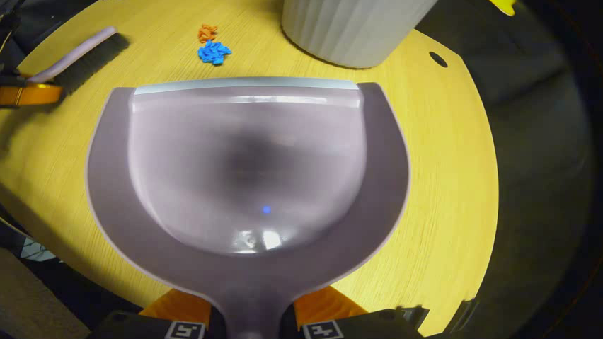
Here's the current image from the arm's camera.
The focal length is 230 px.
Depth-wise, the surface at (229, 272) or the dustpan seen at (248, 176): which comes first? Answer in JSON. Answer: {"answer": "surface at (229, 272)"}
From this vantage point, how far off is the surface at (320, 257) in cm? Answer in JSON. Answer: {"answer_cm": 12.7}
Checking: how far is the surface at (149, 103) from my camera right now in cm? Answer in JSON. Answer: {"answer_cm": 13.8}
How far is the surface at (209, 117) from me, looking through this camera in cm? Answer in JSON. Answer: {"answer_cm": 14.9}
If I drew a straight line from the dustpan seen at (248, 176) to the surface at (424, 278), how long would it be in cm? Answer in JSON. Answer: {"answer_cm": 25.2}
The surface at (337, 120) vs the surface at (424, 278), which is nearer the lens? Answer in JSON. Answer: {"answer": "surface at (337, 120)"}
